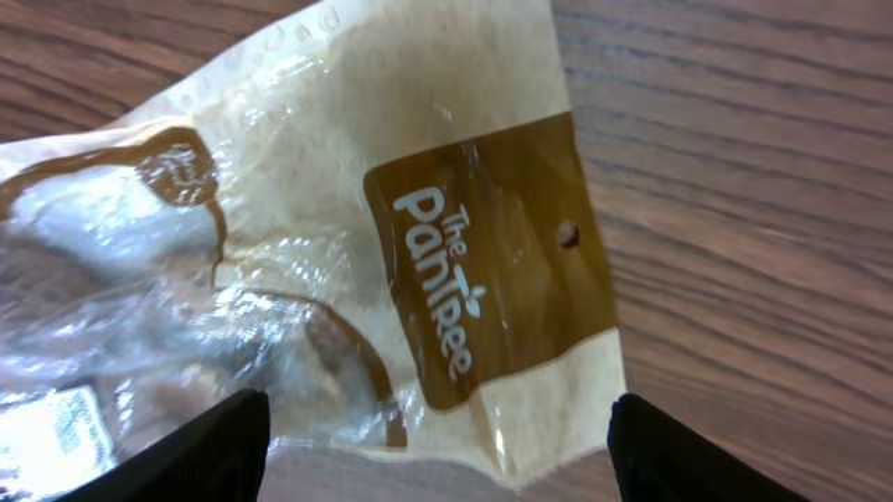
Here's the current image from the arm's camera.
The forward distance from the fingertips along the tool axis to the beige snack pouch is 6cm.
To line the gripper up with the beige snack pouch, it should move 3cm left and 4cm up.
